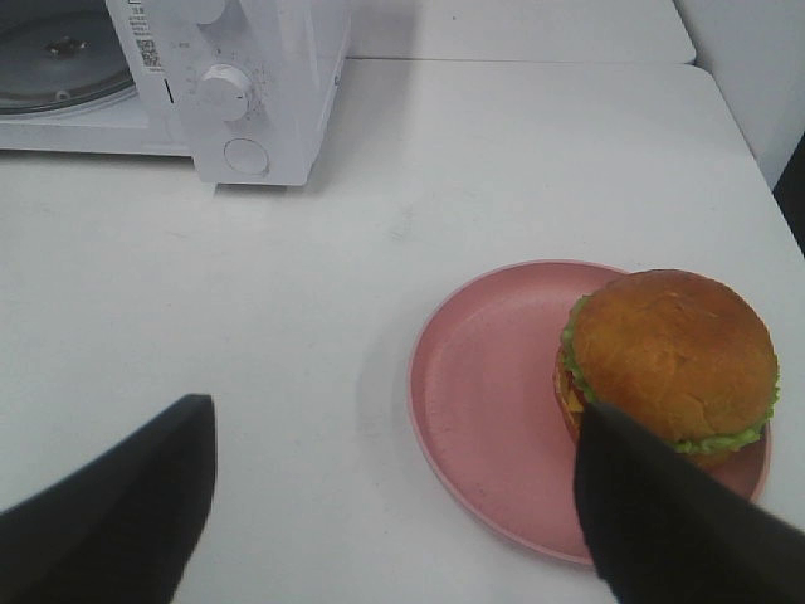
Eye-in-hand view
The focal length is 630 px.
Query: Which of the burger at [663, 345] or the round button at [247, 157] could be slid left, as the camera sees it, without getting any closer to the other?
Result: the round button
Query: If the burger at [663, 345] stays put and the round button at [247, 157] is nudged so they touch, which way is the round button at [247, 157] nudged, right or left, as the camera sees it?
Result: right
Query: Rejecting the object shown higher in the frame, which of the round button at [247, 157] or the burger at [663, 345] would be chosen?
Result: the burger
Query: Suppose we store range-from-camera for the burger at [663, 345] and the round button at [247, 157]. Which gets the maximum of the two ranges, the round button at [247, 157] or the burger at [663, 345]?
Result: the round button
